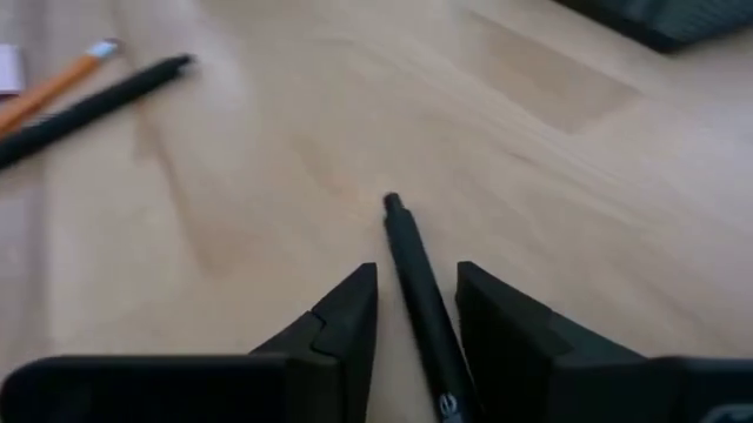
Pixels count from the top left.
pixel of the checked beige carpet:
Checked beige carpet not found
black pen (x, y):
x=412, y=270
